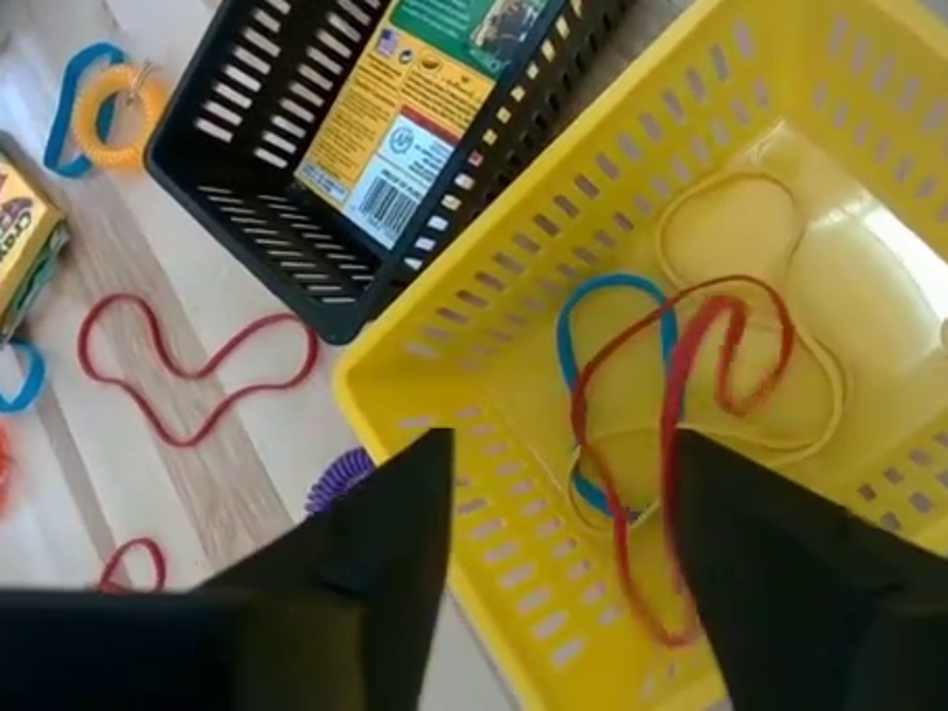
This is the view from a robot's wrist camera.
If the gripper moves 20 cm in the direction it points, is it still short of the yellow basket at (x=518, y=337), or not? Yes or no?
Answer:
no
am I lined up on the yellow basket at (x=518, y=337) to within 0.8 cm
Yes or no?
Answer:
no
